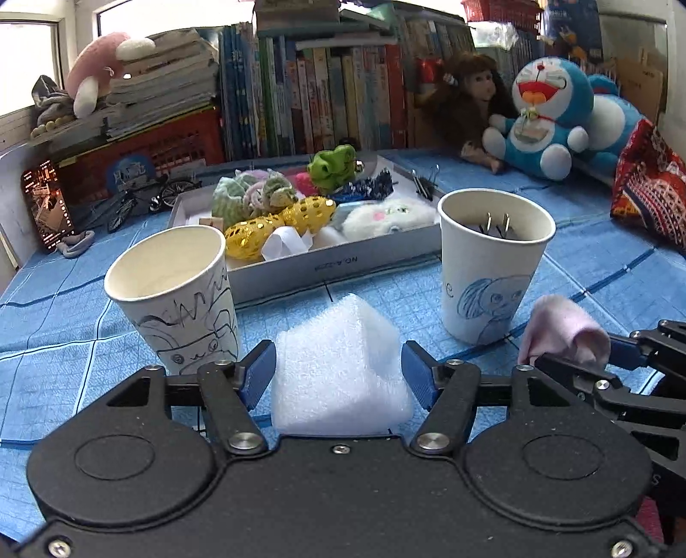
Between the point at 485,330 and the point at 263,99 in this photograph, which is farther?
the point at 263,99

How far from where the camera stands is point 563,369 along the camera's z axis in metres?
0.130

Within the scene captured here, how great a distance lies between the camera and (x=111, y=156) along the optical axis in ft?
1.451

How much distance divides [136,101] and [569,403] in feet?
2.026

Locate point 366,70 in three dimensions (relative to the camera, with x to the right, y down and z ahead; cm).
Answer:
(5.0, -40.0, 55.0)

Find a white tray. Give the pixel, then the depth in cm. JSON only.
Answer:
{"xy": [326, 268], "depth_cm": 26.4}

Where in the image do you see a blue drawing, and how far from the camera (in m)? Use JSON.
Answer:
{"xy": [493, 300], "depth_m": 0.181}

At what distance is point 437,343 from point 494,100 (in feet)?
1.779

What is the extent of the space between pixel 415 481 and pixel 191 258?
0.591ft

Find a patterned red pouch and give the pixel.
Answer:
(647, 193)

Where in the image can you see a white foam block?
(338,370)

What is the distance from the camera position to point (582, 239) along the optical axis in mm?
308

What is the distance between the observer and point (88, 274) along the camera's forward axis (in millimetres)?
305

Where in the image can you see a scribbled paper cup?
(171, 279)

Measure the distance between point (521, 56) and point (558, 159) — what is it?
358 millimetres

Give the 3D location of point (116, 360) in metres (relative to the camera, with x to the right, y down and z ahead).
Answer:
(-0.183, 0.072, 0.206)

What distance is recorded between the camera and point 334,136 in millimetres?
613

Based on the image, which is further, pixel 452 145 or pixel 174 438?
pixel 452 145

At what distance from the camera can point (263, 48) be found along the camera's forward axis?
1.527 ft

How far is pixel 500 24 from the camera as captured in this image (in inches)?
18.70

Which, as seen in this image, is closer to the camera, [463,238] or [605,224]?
[463,238]

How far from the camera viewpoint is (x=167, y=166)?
49.2 cm
